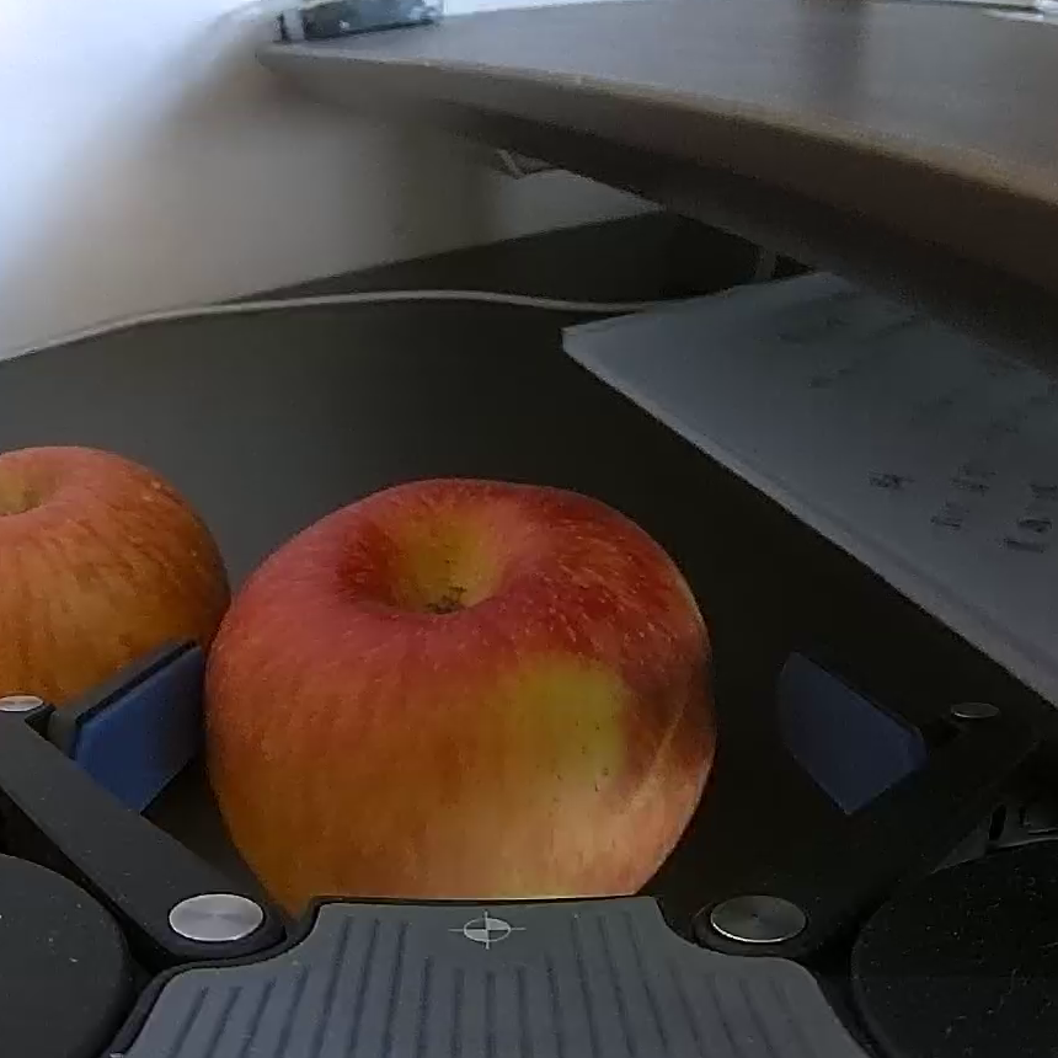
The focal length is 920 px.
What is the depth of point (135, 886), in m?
0.06
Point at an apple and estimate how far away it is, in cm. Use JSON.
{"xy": [460, 687], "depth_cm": 9.9}
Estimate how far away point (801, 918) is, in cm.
5.8
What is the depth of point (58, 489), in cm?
16.9
